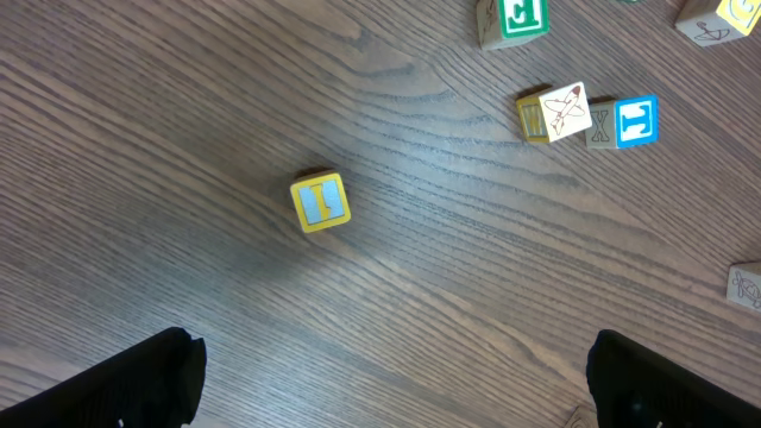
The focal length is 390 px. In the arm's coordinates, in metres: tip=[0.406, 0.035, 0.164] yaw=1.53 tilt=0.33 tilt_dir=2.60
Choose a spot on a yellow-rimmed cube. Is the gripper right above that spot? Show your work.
Yellow-rimmed cube: at (318, 194)
Where the gripper would land: (339, 224)
Error right in the picture ≈ -0.015 m
Error up in the picture ≈ 0.023 m
Picture right, in the arm's axes = (cos(yaw), sin(yaw)) = (cos(1.53), sin(1.53)) = (0.041, 0.999)
Picture up, in the arm's axes = (-sin(yaw), cos(yaw)) = (-0.999, 0.041)
Move = error right × picture right + error up × picture up = -0.015 × (0.041, 0.999) + 0.023 × (-0.999, 0.041) = (-0.024, -0.014) m
Goal = tip + move = (0.406, 0.035) + (-0.024, -0.014) = (0.382, 0.021) m
Length of the move = √((-0.024)² + (-0.014)²) = 0.028 m
Lined up (within 0.02 m)? 0.028 ≥ 0.02, so no
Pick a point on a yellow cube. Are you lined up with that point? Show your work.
Yellow cube: at (553, 111)
Where the gripper would land: (339, 224)
Error right in the picture ≈ 0.129 m
Error up in the picture ≈ 0.074 m
Picture right, in the arm's axes = (cos(yaw), sin(yaw)) = (cos(1.53), sin(1.53)) = (0.041, 0.999)
Picture up, in the arm's axes = (-sin(yaw), cos(yaw)) = (-0.999, 0.041)
Move = error right × picture right + error up × picture up = 0.129 × (0.041, 0.999) + 0.074 × (-0.999, 0.041) = (-0.069, 0.132) m
Goal = tip + move = (0.406, 0.035) + (-0.069, 0.132) = (0.337, 0.167) m
Length of the move = √((-0.069)² + 0.132²) = 0.149 m
Lined up (within 0.02 m)? 0.149 ≥ 0.02, so no
